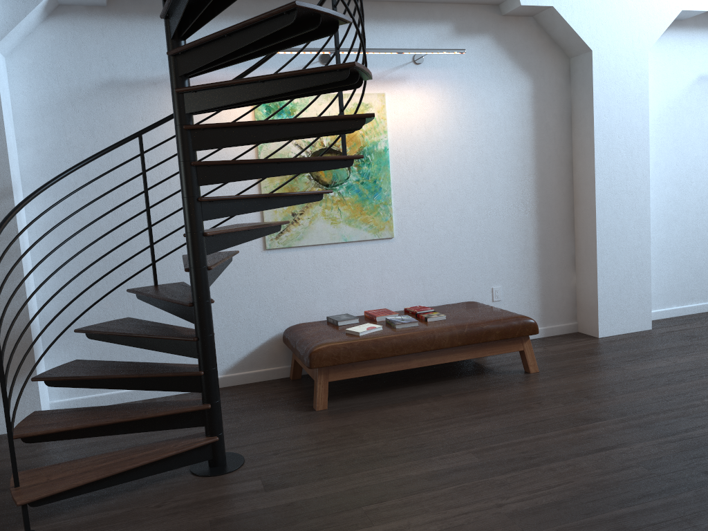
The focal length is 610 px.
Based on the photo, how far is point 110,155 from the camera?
4.48 meters

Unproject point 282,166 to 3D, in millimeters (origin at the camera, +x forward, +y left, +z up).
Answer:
(3425, 400, 554)

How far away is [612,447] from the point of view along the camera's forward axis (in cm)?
330

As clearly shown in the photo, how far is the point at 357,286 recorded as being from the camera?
16.9ft

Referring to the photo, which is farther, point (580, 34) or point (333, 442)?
point (580, 34)

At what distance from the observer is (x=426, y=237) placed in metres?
5.31

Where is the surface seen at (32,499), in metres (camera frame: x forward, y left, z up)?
(2.78, 1.46, -1.06)

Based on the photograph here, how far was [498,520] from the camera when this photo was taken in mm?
2665

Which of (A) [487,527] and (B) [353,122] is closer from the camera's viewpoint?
(A) [487,527]

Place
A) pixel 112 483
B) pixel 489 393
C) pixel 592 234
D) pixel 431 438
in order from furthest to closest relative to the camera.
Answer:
pixel 592 234 > pixel 489 393 > pixel 431 438 > pixel 112 483

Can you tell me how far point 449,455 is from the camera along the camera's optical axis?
3.34m

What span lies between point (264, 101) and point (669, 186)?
4594 millimetres

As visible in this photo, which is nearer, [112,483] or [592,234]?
[112,483]

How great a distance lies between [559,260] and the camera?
18.8 feet

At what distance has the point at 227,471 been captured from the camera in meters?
3.31

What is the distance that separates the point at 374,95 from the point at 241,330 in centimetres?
220

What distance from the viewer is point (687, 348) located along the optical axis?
5.05 meters

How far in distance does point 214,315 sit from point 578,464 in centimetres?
287

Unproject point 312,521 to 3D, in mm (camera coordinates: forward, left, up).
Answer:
(2757, 185, -1152)

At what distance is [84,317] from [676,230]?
18.1ft

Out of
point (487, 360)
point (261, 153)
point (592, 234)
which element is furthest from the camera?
point (592, 234)

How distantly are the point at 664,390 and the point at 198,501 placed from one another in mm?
3070

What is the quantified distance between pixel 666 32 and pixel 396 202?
10.6ft
